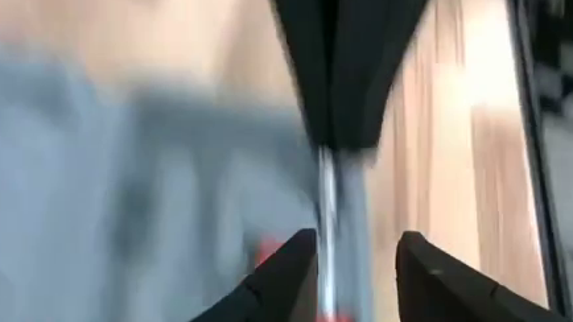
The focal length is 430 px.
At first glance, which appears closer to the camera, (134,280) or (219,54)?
(134,280)

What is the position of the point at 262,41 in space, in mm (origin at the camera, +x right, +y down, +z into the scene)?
(-14, -73, 268)

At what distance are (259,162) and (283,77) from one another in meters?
0.07

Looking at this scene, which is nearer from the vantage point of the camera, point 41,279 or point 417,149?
point 41,279

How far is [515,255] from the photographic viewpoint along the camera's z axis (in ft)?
0.83

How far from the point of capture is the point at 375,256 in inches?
8.85

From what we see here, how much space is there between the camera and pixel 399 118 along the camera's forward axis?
27.5cm

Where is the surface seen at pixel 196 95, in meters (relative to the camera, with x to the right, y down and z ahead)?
(-0.048, -0.035, 0.236)

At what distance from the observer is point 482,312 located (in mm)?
61

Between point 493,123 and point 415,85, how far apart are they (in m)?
0.07

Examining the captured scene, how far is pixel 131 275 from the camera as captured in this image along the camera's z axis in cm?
16.7

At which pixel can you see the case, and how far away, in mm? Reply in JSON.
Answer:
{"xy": [40, 188], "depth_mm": 169}

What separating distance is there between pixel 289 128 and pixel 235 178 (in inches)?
1.89

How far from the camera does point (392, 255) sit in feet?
0.75

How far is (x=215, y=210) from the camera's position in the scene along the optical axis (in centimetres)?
18.9

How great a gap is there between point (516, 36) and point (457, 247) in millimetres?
225

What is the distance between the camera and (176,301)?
0.17 metres
